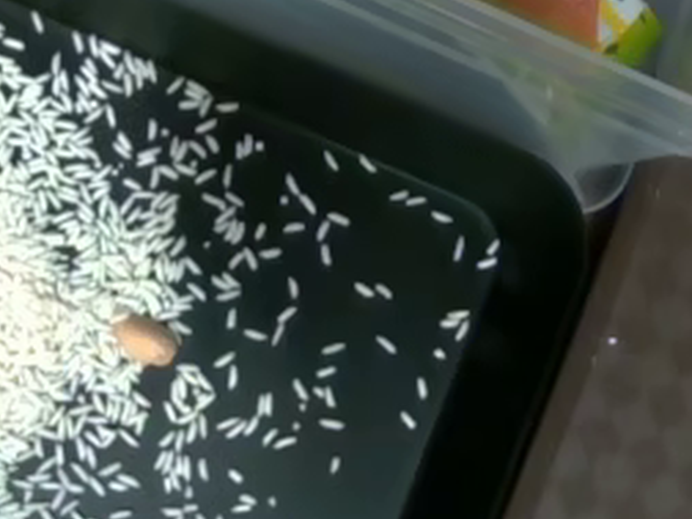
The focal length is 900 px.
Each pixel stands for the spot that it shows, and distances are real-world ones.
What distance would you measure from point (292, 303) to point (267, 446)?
42 mm

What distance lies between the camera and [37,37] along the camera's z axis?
9.86 inches

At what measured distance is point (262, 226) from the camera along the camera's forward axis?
261 millimetres

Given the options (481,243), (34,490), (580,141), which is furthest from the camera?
(481,243)

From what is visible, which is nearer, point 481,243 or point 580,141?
point 580,141

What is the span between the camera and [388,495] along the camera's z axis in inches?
10.47

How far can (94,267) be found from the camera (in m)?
0.252

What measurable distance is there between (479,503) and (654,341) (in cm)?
7.8

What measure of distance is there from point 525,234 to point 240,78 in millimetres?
95

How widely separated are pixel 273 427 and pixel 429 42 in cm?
12.6

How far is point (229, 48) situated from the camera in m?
0.242

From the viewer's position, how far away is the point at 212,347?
0.845 ft

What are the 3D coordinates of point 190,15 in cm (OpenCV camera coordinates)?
(-4.1, -6.5, 23.2)

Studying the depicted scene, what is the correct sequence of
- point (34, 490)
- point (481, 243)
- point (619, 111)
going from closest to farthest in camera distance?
point (619, 111)
point (34, 490)
point (481, 243)

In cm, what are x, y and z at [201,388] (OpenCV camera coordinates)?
(-4.1, 3.7, 25.7)

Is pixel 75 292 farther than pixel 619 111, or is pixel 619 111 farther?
pixel 75 292

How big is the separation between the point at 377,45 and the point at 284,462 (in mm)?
125

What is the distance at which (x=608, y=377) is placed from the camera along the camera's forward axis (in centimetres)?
27.9

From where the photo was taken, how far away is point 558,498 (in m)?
0.275

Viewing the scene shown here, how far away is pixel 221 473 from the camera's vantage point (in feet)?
0.844

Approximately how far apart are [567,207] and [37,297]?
0.149 meters

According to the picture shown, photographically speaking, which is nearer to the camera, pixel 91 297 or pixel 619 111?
pixel 619 111

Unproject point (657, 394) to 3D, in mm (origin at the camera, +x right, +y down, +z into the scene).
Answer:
(97, 42, 282)
